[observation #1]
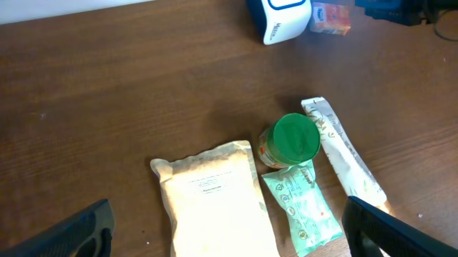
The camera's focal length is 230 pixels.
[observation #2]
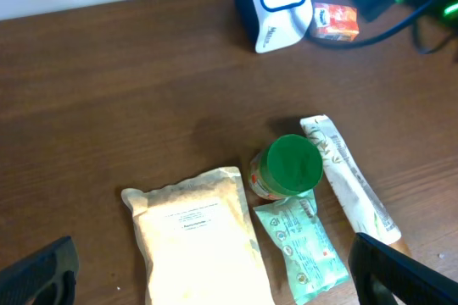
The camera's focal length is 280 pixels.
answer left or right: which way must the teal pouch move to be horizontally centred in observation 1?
Left.
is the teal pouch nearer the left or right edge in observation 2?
Right.
